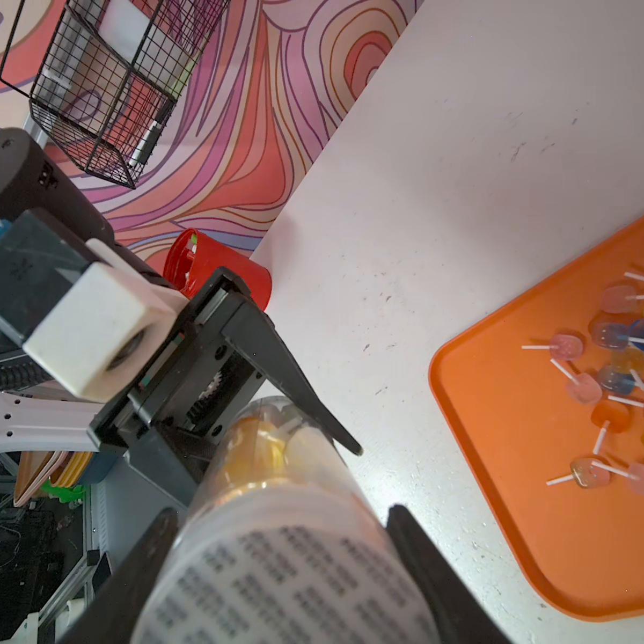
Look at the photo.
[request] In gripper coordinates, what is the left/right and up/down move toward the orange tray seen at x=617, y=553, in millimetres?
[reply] Right: 237 millimetres; down: 167 millimetres.
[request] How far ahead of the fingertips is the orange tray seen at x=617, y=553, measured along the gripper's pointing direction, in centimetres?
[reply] Roughly 10 centimetres.
